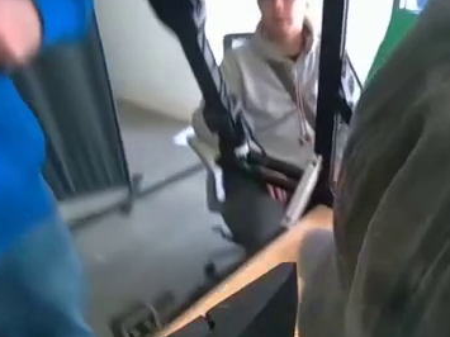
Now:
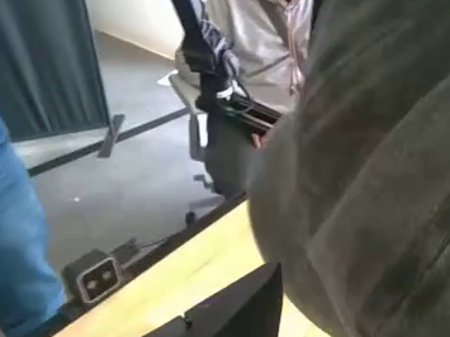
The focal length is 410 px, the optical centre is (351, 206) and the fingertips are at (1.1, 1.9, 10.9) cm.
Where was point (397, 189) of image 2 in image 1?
[391, 235]
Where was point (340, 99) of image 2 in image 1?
[360, 180]
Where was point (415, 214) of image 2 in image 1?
[404, 252]
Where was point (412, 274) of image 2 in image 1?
[403, 300]
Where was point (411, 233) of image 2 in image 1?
[401, 267]
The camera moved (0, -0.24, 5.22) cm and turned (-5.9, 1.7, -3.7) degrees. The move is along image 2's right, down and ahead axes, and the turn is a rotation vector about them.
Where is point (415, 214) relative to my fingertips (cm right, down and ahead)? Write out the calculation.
Match in image 1: (404, 252)
Lens distortion: small
Corrected for the turn = (404, 252) rotated by (5.9, -1.7, 3.7) degrees = (390, 212)
Disparity in x = 390 − 415 = -25 px
Pixels from centre = 390 − 351 = 39 px
Depth = (focal length × move right − pixels from centre × move ahead) ÷ disparity = (410 × 0 − 39 × 5.22) ÷ (-25) = (0 − 203.58) ÷ (-25) = -203.58 ÷ (-25) = 8.1 cm
Right of the camera = (x − centre x) × depth ÷ focal length = (415 − 351) × 8.1 ÷ 410 = 1.3 cm
Down from the camera = (y − centre y) × depth ÷ focal length = (214 − 206) × 8.1 ÷ 410 = 0.2 cm
Offset = (right, down, depth) − fingertips = (1.3, 0.2, 8.1) − (1.1, 1.9, 10.9) = (0.2, -1.7, -2.8) cm
Between the fingers? no
